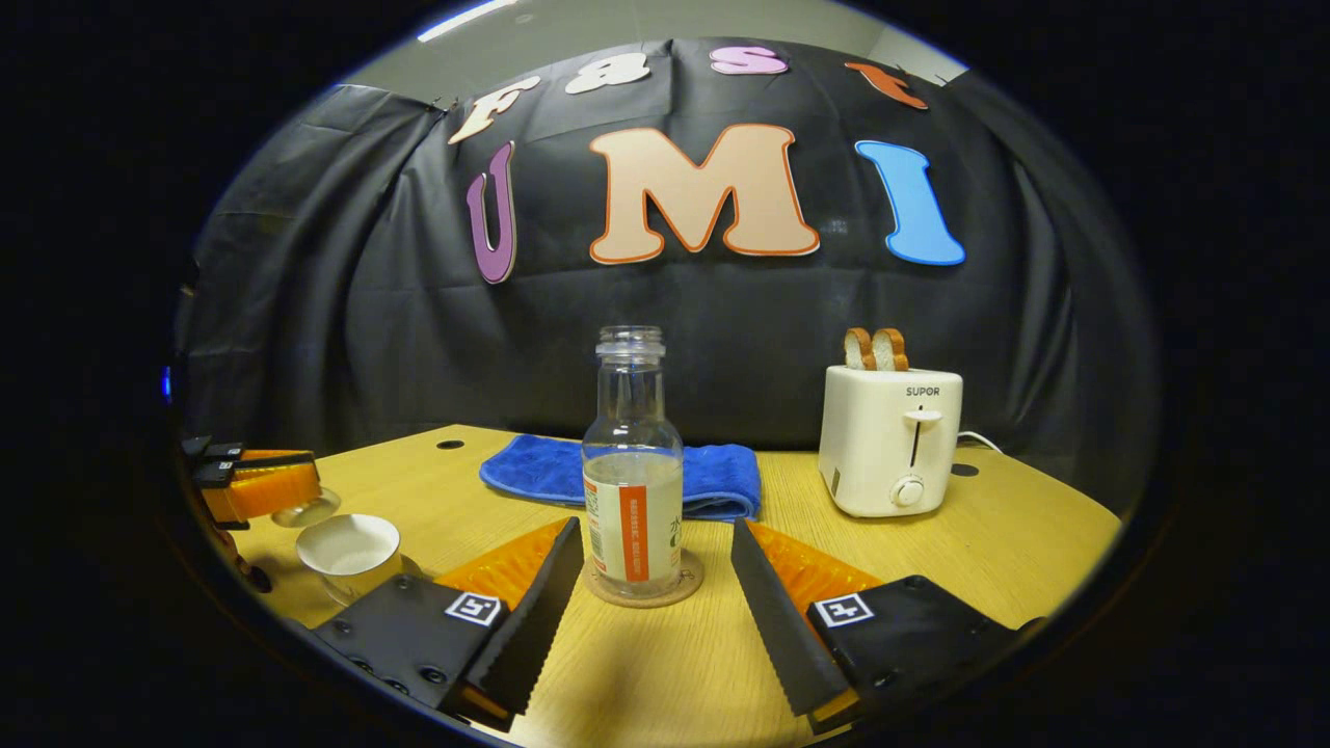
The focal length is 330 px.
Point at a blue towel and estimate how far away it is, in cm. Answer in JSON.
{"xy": [533, 471], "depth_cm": 36.4}
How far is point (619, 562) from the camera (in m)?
0.17
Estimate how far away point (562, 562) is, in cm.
10.7
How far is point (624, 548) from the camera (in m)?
0.17
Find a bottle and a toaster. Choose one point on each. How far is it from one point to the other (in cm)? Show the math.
Bottle: pixel (630, 443), depth: about 16.8 cm
Toaster: pixel (888, 408), depth: about 23.5 cm
Offset in the image plane: about 20.7 cm
Depth offset = 23.5 - 16.8 = 6.7 cm
Distance = sqrt(offset in the image plane^2 + depth offset^2) = sqrt(20.7^2 + 6.7^2) = 21.8 cm
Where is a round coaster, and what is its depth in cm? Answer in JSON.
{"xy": [690, 564], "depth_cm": 21.6}
